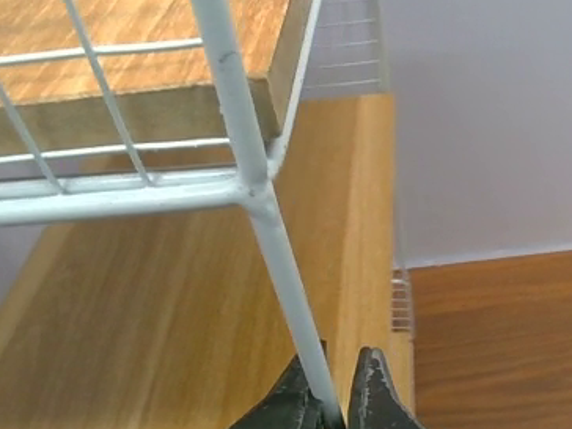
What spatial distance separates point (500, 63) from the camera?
19.62 inches

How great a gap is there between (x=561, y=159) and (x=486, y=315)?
0.531 ft

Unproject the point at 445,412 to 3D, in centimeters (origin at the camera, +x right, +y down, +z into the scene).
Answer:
(13.1, 16.3, 48.1)

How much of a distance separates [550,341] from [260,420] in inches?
18.98

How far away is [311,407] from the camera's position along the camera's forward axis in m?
0.103

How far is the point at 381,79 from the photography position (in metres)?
0.502

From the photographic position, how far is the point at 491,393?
484mm

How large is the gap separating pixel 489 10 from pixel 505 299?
10.25 inches

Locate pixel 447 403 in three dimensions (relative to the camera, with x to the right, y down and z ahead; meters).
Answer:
(0.134, 0.157, 0.488)

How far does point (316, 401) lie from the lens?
0.346ft

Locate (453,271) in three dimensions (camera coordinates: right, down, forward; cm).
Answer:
(16.9, 5.7, 60.2)

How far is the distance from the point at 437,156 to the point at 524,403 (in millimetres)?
231

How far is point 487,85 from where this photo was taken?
51.1 cm

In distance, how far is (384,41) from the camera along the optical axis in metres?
0.493

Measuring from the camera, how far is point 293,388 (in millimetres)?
112

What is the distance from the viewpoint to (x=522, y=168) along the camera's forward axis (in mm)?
556

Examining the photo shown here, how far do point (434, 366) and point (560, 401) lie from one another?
0.359ft
